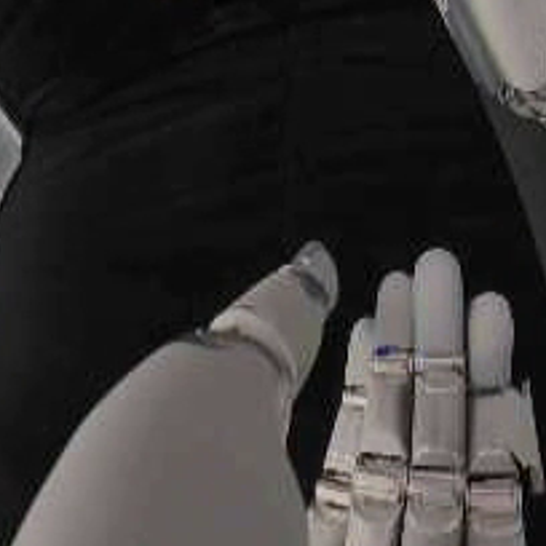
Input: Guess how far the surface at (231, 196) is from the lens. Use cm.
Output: That's 94.4 centimetres.
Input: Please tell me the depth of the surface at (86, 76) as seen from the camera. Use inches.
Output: Estimated at 64.9 inches.
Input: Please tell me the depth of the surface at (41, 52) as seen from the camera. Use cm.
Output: I'd say 157.6 centimetres.
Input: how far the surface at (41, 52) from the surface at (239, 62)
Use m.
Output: I get 1.115 metres.
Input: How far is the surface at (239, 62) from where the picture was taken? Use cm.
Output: Somewhere near 127.2 centimetres.
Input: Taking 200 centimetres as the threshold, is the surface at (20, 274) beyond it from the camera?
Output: No.
